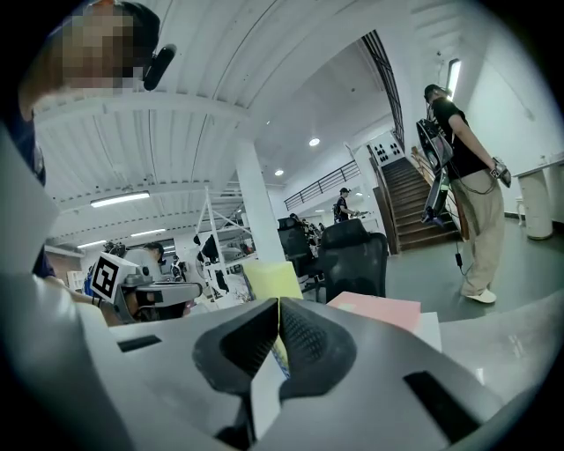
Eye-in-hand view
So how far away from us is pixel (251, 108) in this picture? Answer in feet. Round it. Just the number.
4
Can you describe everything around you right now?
My gripper's dark jaws are in front of me, with a yellow item and a pink item near them. Beyond are black office chairs, a white column, a staircase and a few people in a large white-ceilinged room. A person in a black shirt and light trousers stands on the right, and another person's blurred face is close by at the upper left.
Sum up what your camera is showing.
It shows a wide, fisheye view past a gripper into a bright indoor workspace with people, chairs and equipment.
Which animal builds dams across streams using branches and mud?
Beavers build dams out of branches and mud.
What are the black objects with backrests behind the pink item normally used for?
Sitting on
